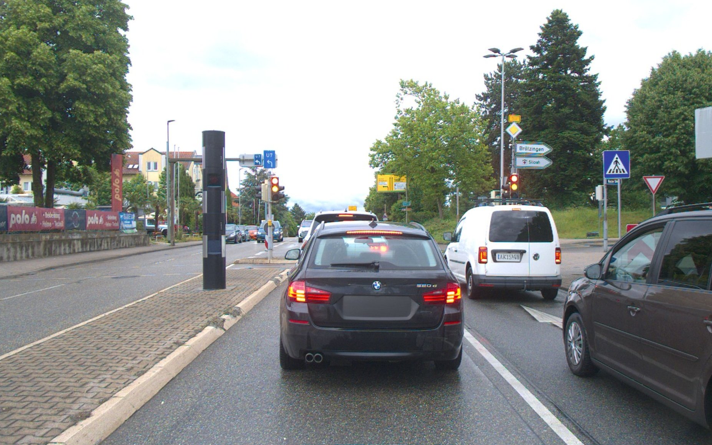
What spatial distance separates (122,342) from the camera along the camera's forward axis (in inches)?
275

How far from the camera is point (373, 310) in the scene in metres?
5.44

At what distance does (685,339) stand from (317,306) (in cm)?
285

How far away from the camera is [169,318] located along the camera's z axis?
8.61 m

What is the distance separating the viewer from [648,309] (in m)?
4.81

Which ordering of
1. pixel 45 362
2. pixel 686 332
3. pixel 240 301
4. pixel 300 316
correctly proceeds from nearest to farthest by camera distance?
1. pixel 686 332
2. pixel 300 316
3. pixel 45 362
4. pixel 240 301

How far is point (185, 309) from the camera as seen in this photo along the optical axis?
959 cm

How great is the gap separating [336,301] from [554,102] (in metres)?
57.2

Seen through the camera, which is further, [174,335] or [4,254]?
[4,254]

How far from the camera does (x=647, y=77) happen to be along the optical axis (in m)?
55.1

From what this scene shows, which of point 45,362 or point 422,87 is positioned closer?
point 45,362

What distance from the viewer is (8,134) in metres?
35.9

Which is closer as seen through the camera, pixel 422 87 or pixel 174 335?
pixel 174 335

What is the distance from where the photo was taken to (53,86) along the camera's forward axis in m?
35.2

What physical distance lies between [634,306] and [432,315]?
5.43ft

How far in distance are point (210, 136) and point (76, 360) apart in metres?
6.84

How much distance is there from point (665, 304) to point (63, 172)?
45092mm

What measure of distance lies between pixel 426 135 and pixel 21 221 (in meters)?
35.1

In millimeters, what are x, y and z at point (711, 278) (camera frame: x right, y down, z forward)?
(2652, 399, 4587)

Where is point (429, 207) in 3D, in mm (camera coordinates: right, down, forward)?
(7105, -1415, 59938)

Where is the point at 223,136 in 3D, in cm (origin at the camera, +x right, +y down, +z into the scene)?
(-264, -163, 1236)

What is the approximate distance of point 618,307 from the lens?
17.6 feet

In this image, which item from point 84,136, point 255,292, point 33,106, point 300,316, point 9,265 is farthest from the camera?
point 84,136
